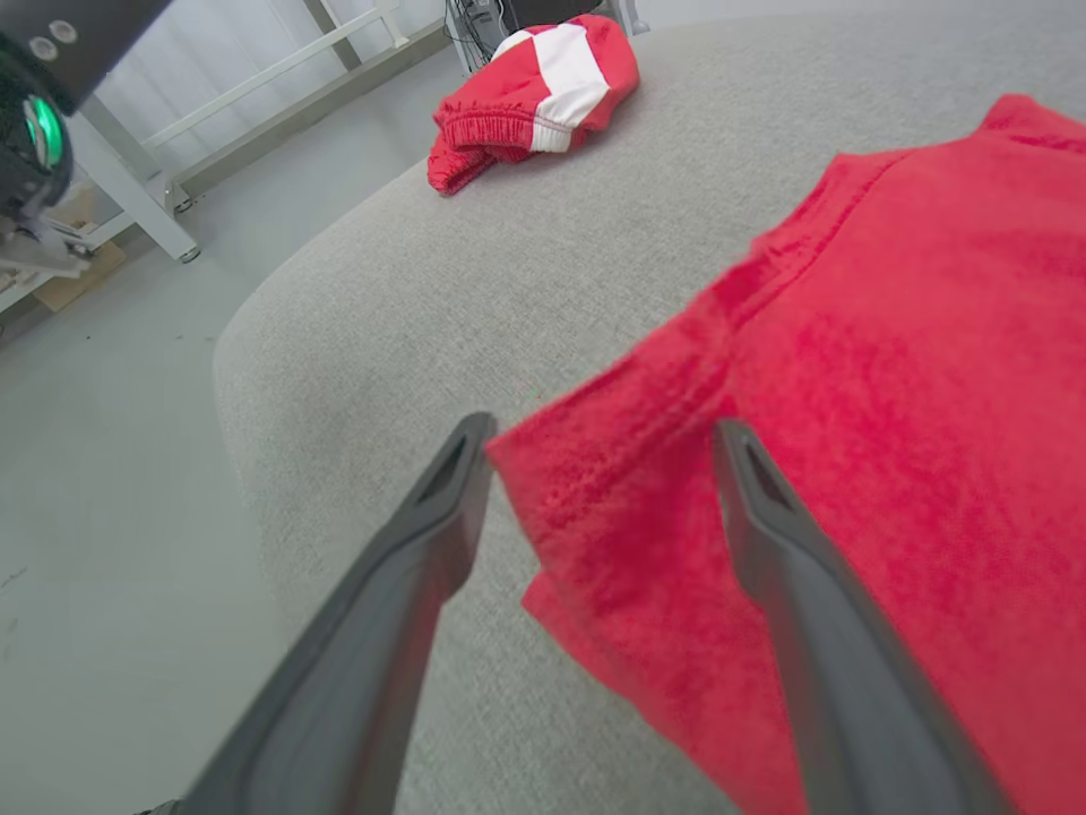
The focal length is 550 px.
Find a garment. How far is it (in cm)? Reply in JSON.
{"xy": [529, 117], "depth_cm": 29.4}
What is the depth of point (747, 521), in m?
0.083
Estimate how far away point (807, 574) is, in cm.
7.3
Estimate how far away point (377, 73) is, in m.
2.277
